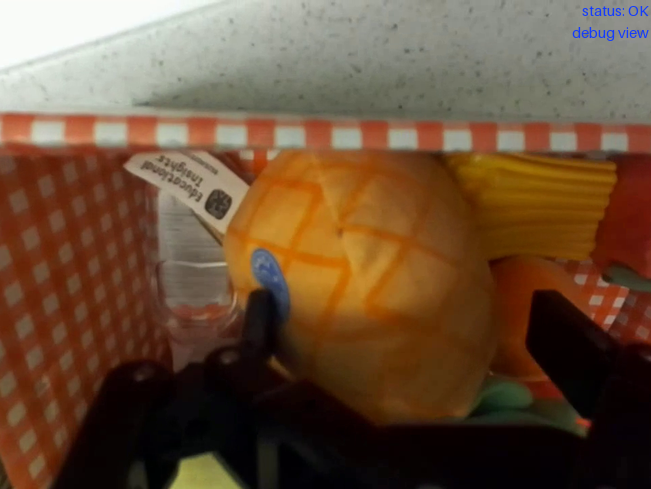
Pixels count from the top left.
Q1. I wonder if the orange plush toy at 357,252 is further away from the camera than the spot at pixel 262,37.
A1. no

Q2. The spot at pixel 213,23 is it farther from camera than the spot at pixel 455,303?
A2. yes

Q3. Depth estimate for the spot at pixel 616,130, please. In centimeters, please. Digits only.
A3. 10.0

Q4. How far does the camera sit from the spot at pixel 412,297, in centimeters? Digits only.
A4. 13.6

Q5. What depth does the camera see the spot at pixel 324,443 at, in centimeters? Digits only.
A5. 8.3

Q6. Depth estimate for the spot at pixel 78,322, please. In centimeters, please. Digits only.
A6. 16.0

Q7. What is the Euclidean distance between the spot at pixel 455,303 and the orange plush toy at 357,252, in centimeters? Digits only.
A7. 3.3

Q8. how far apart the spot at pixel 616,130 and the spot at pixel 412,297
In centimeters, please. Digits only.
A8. 6.1

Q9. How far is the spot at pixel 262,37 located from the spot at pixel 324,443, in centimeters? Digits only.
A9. 14.0

